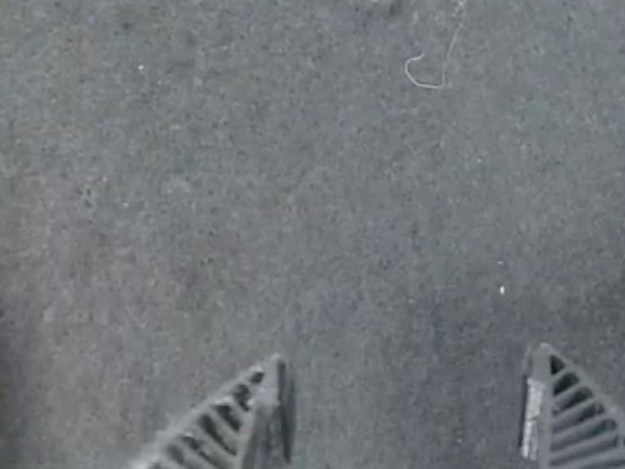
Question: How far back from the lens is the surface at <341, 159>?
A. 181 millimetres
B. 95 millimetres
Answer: A

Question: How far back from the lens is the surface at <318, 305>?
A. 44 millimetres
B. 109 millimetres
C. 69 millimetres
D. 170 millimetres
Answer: D

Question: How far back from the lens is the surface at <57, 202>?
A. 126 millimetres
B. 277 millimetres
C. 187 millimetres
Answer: C

